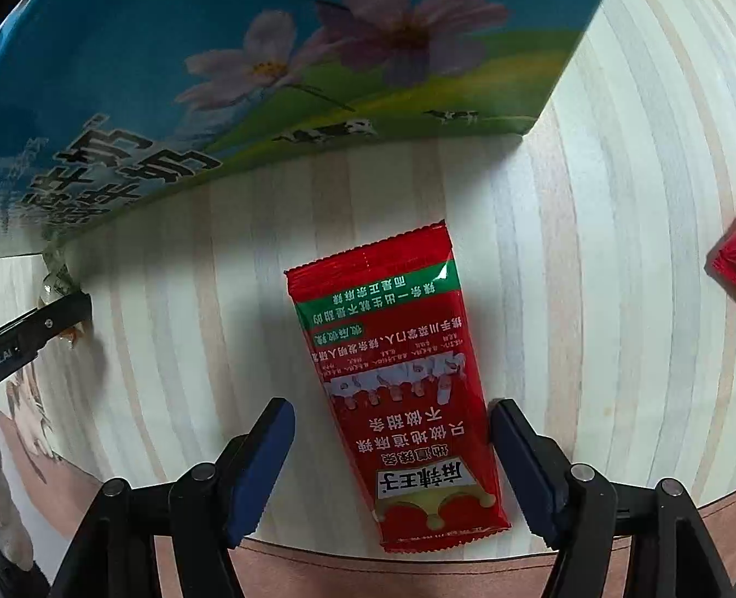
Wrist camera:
Prompt: Estimate how far from the lens the red snack packet at (x=394, y=381) is. [millimetres] Format: JSON
Response: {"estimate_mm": 103}

Prompt: How much distance lies between the red snack packet at (x=394, y=381) and the spot at pixel (x=481, y=445), point to point, in millimetres? Format: JSON
Response: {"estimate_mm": 38}

Prompt: The spot at pixel (x=328, y=551) — depth, in millimetres? Format: JSON
Response: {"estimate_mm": 130}

Prompt: how far apart the spot at pixel (x=256, y=176) and the spot at pixel (x=479, y=226)
[millimetres] Format: JSON
Response: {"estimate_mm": 82}

Prompt: Which would the camera see as farther away: the spot at pixel (x=256, y=176) or the spot at pixel (x=162, y=361)? Format: JSON
Response: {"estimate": "spot at pixel (x=162, y=361)"}

Prompt: Checking: how far is the spot at pixel (x=363, y=363) from my camera right now, in millimetres? Format: JSON
Response: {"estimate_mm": 104}

Prompt: The spot at pixel (x=162, y=361) is how far from the spot at pixel (x=285, y=562), in millimetres? Format: JSON
Response: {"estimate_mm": 124}

